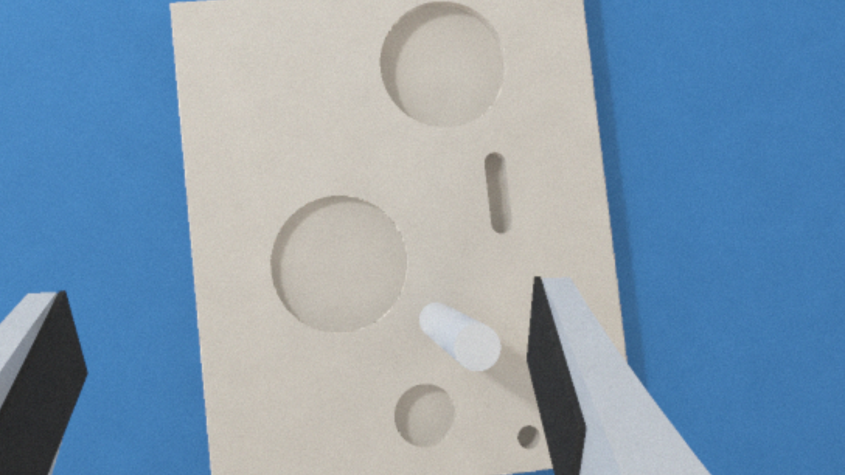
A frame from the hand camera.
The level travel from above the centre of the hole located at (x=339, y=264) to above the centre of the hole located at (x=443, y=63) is 2.8 inches.
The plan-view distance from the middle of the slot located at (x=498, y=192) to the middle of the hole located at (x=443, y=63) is 1.7 inches.
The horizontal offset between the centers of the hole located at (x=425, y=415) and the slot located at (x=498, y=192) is 2.8 inches.
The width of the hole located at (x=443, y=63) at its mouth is 1.6 inches.
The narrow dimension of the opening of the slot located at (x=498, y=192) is 0.3 inches.
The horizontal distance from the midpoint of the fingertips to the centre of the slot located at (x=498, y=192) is 2.5 inches.
